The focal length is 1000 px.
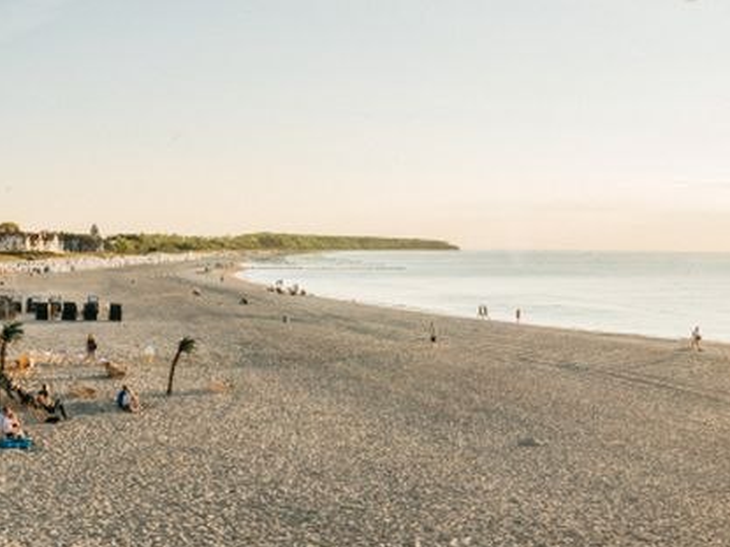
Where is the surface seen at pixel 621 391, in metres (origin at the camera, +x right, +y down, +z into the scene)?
(7.00, 3.21, 27.29)

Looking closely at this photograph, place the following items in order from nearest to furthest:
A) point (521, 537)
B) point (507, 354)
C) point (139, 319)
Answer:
point (521, 537) < point (507, 354) < point (139, 319)

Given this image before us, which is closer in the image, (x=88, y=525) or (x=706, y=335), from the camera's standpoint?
(x=88, y=525)

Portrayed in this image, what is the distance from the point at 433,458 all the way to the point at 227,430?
4.58 m

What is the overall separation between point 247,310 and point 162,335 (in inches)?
654

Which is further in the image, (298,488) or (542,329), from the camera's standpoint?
(542,329)

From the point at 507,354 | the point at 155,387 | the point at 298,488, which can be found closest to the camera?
the point at 298,488

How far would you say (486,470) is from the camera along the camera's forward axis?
1726 cm

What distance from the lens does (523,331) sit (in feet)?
155

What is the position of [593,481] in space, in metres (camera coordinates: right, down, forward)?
(3.76, 3.41, 16.54)

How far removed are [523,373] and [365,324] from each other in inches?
745

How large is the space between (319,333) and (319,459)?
82.8 feet

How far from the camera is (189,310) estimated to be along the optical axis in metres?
54.3

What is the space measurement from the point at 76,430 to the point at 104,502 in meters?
5.74

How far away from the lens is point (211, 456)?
1793cm

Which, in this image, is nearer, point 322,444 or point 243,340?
point 322,444

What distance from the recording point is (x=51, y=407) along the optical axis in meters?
20.9

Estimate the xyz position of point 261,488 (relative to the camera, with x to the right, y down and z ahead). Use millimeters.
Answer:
(-1601, 3325, 15706)

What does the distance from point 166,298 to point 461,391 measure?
41.5m

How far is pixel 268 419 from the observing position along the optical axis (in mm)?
21665

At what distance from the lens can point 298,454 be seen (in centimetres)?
1818

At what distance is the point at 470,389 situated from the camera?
2704cm

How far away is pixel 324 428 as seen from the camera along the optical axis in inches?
819
